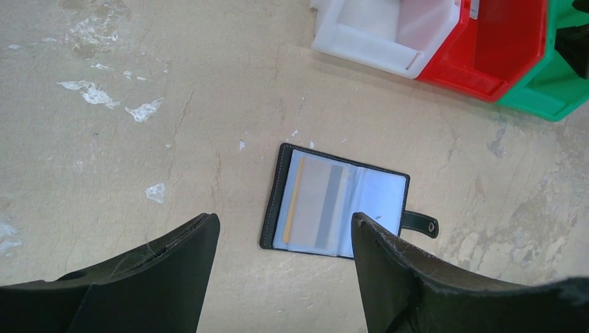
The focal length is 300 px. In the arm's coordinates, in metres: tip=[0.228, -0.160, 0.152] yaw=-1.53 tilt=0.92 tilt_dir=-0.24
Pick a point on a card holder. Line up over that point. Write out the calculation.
Card holder: at (328, 186)
Where the gripper would land: (238, 201)
Offset right in the picture ~ 0.089 m
Offset up in the picture ~ 0.013 m
Picture right, in the arm's axes = (cos(yaw), sin(yaw)) = (cos(-1.53), sin(-1.53)) = (0.041, -0.999)
Picture up, in the arm's axes = (-sin(yaw), cos(yaw)) = (0.999, 0.041)
Move = offset right * picture right + offset up * picture up = 0.089 * (0.041, -0.999) + 0.013 * (0.999, 0.041) = (0.017, -0.088) m
New position = tip + move = (0.228, -0.160) + (0.017, -0.088) = (0.245, -0.248) m
Length of the move = sqrt(0.017**2 + (-0.088)**2) = 0.090 m
Lined up already (within 0.02 m)? 0.090 >= 0.02, so no
